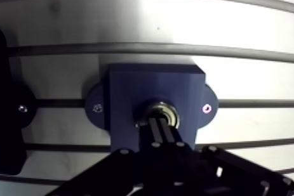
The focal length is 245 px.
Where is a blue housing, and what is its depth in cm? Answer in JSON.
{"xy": [157, 84], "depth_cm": 18.3}
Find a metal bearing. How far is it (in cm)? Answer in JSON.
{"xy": [170, 112], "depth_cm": 18.3}
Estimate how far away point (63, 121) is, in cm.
22.7
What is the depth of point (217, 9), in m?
0.177
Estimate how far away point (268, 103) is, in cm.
21.8
